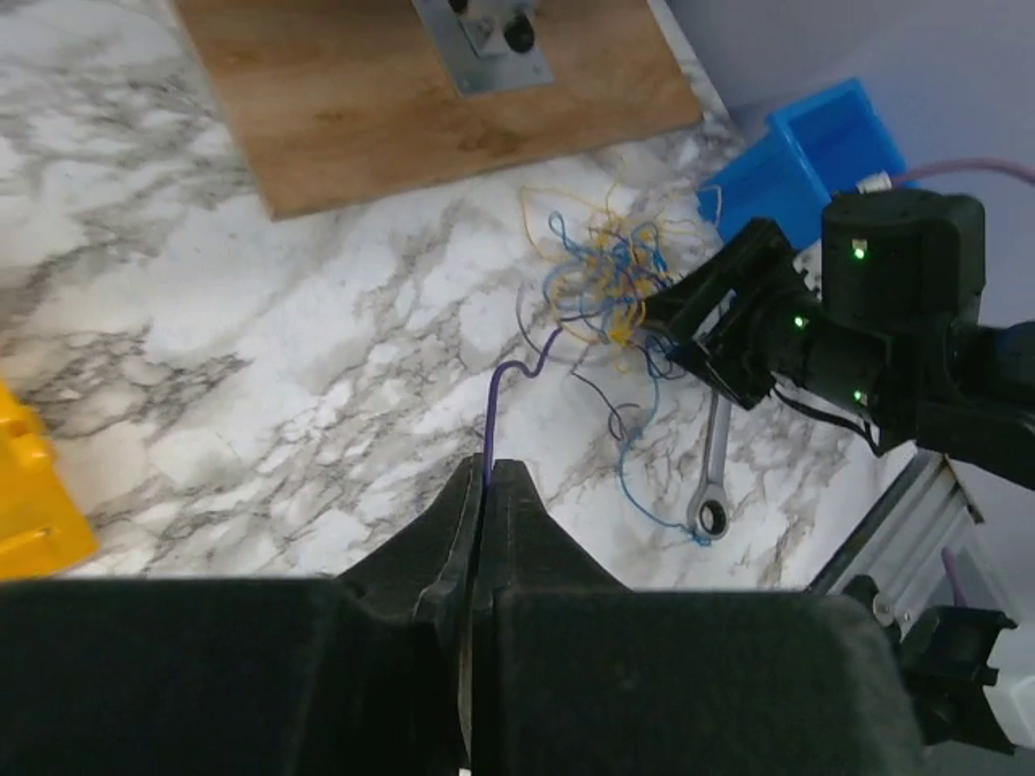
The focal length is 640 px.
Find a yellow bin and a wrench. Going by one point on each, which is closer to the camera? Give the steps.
Yellow bin: at (44, 534), depth ≈ 27.7 cm
Wrench: at (709, 505), depth ≈ 51.5 cm
Depths: 27.7 < 51.5
Answer: yellow bin
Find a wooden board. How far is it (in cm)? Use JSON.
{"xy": [346, 112], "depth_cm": 43.7}
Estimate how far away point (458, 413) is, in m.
0.44
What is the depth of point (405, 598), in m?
0.07
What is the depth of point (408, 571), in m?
0.08
